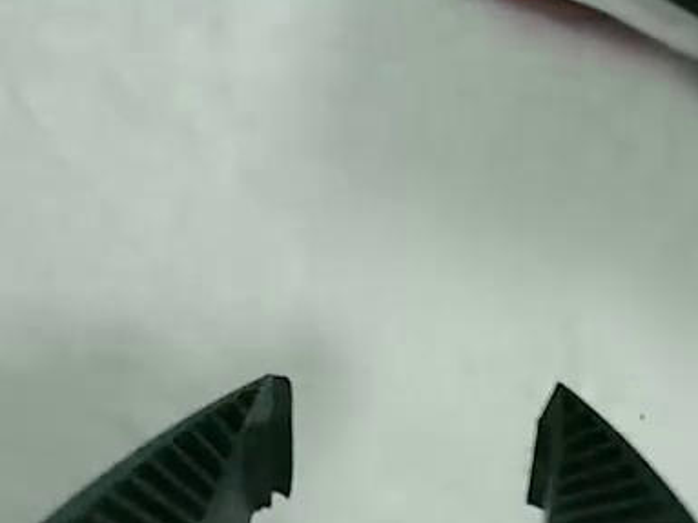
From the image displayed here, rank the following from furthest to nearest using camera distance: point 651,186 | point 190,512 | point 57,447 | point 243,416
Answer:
1. point 651,186
2. point 57,447
3. point 243,416
4. point 190,512

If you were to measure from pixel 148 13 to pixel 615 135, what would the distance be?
11.2cm

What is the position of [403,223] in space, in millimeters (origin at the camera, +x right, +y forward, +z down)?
(12, 183, -8)

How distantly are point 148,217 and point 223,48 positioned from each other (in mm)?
45

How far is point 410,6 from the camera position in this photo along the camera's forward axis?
0.200 m

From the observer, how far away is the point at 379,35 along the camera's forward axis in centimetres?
19.6

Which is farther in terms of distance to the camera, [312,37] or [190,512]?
[312,37]

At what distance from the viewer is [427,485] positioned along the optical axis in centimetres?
16.6

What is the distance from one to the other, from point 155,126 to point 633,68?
0.114m

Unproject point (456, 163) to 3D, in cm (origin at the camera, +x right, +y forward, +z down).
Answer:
(2.5, 18.8, -2.2)

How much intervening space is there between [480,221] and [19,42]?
0.111m

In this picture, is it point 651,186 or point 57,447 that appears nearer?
point 57,447

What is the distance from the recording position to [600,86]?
198 mm

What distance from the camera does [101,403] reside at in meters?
0.164

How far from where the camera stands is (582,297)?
182 mm

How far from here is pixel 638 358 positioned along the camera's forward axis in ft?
0.587

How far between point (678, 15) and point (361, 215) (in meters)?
0.081

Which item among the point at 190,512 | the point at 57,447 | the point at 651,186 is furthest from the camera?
the point at 651,186

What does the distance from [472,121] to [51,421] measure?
0.371ft

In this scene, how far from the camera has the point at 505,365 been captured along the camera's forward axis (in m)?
0.175

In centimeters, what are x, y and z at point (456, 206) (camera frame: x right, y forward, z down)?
(2.4, 18.5, -1.2)

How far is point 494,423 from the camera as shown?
0.171m

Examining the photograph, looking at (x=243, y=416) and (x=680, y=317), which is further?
(x=680, y=317)
